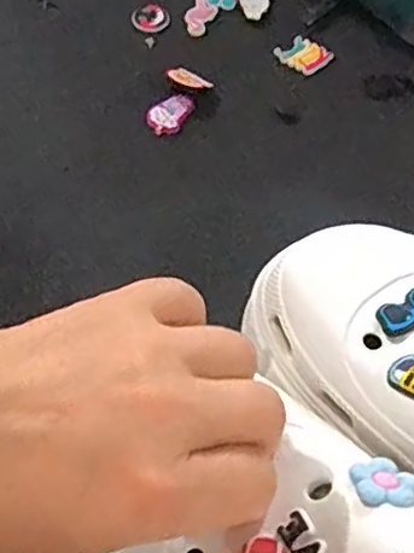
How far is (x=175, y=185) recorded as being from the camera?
16.37 inches

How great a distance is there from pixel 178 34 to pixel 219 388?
33.4 centimetres

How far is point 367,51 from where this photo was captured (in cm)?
46.6

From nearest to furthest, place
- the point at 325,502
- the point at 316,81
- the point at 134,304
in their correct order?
the point at 134,304 < the point at 325,502 < the point at 316,81

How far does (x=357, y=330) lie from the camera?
27.9 cm

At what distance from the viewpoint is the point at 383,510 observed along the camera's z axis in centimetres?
23.0

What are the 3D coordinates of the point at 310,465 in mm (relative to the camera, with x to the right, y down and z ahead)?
(37, 68, 257)

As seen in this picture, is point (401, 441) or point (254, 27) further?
point (254, 27)

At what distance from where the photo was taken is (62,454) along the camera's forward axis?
191mm

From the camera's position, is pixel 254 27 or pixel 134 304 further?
pixel 254 27

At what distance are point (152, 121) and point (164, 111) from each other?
0.036 ft

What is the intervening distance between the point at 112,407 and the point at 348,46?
356 mm

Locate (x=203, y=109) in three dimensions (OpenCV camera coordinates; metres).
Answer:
(-0.002, -0.106, 0.439)

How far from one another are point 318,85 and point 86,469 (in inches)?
13.34

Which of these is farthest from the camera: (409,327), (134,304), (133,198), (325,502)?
(133,198)

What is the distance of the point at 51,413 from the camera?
0.20m

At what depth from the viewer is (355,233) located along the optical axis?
0.31m

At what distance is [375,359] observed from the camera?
0.896ft

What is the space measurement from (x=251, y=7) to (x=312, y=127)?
0.11 m

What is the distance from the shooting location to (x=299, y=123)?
1.454 ft

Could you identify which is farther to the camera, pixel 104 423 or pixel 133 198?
pixel 133 198

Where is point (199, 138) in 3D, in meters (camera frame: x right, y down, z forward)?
(-0.005, -0.086, 0.429)

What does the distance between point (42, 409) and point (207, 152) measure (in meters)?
0.26
